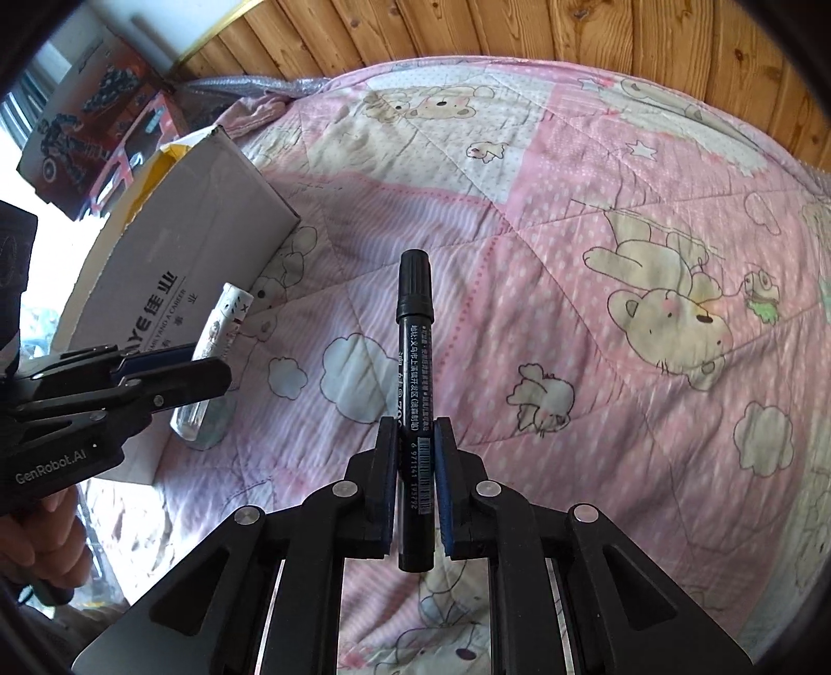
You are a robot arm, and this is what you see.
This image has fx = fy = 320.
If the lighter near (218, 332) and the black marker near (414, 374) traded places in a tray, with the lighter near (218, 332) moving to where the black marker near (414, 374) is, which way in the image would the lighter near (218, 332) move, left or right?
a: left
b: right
b: right
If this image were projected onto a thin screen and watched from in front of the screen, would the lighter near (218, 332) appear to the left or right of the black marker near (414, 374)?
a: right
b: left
b: left
